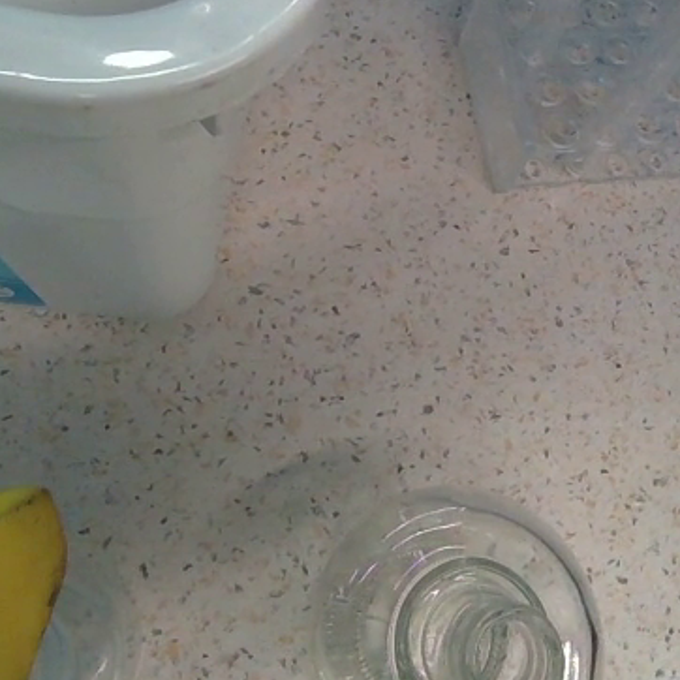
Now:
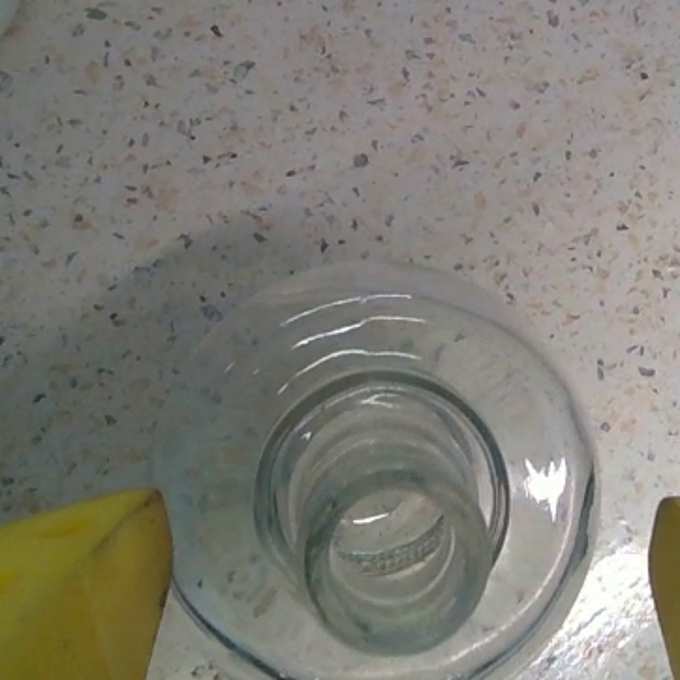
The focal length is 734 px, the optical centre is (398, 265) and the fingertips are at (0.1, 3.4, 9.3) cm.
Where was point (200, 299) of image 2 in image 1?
[310, 501]
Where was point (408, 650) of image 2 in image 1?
out of view
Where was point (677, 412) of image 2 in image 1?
[643, 613]
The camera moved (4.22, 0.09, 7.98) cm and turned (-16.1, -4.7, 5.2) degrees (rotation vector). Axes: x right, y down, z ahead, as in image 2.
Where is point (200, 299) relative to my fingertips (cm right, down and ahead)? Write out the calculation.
In image 1: (310, 501)
Lens distortion: small
Without the rotation = (310, 501) rotated by (16.1, 4.7, -5.2) degrees = (385, 290)
Parallax in x = 385 - 200 = 185 px
Pixels from centre = 385 - 398 = -13 px
Depth = (focal length × move right - pixels from centre × move ahead) / parallax = (734 × 4.22 - (-13) × 7.98) / 185 = (3097.48 - (-103.74)) / 185 = 3201.22 / 185 = 17.3 cm
Right of the camera = (x - centre x) × depth / focal length = (200 - 398) × 17.3 / 734 = -4.7 cm
Down from the camera = (y - centre y) × depth / focal length = (299 - 265) × 17.3 / 734 = 0.8 cm
From the fingertips = (right, down, depth) - fingertips = (-4.7, 0.8, 17.3) - (0.1, 3.4, 9.3) = (-4.8, -2.6, 8.0) cm
If I closed now, would that point be between the fingertips? no
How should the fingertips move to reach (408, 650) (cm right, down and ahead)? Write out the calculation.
In image 1: out of view, so can't triangulate
Depth ≈ 8.0 cm
Right of the camera = (x - centre x) × depth / focal length = (408 - 398) × 8.0 / 734 = 0.1 cm
Down from the camera = (y - centre y) × depth / focal length = (650 - 265) × 8.0 / 734 = 4.2 cm
From the fingertips = (right, down, depth) - fingertips = (0.1, 4.2, 8.0) - (0.1, 3.4, 9.3) = (0.0, 0.8, -1.3) cm
If I closed now, would that point be between the fingertips? yes
